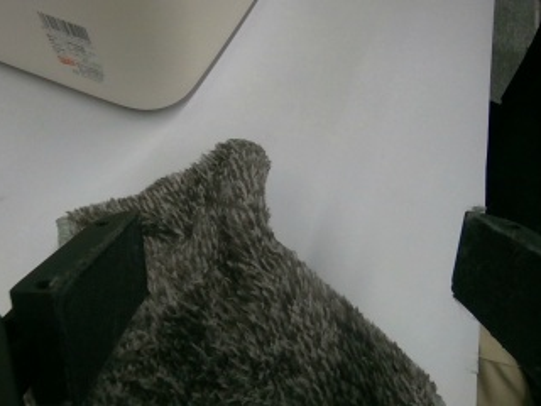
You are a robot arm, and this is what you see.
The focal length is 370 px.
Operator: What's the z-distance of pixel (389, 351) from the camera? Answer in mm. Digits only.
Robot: 121
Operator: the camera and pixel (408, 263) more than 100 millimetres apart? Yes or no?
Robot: Yes.
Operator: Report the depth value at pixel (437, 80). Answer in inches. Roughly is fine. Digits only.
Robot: 10
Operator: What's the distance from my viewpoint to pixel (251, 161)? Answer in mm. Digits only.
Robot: 146
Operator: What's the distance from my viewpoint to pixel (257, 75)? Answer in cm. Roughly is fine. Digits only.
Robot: 25
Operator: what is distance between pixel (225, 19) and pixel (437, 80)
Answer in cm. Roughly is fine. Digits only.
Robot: 16
